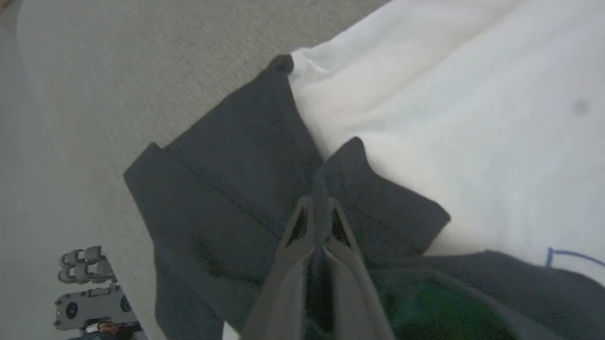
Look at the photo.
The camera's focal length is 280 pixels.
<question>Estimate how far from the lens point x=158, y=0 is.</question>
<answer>20.7 cm</answer>
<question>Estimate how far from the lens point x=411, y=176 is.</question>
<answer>13.1 cm</answer>
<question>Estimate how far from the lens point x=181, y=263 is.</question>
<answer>14.9 cm</answer>
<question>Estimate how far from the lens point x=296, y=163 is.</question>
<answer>14.5 cm</answer>
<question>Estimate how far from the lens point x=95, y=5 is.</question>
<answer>23.1 cm</answer>
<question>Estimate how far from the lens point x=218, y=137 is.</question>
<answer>16.2 cm</answer>
